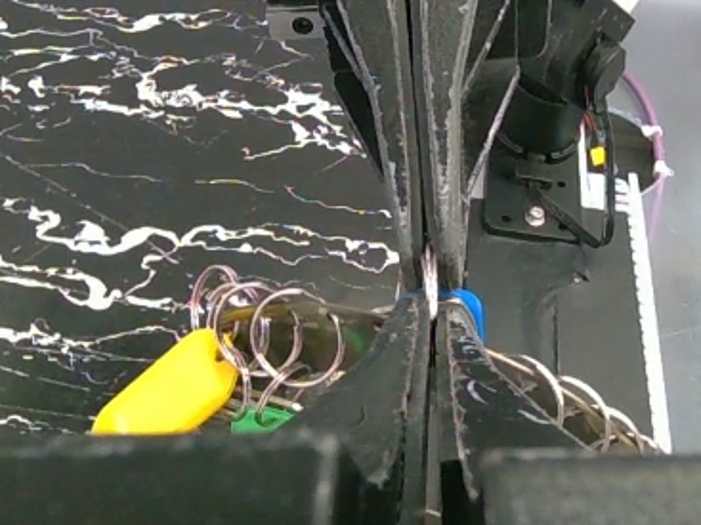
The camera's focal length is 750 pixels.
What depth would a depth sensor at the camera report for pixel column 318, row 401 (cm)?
9.8 cm

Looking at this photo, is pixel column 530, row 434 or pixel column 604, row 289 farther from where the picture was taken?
pixel column 604, row 289

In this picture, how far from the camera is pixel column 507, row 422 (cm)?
8.8 cm

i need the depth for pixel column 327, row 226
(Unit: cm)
51.0 cm

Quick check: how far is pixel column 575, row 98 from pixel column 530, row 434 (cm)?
42.3 cm

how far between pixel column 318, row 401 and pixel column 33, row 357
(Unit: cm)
39.2 cm

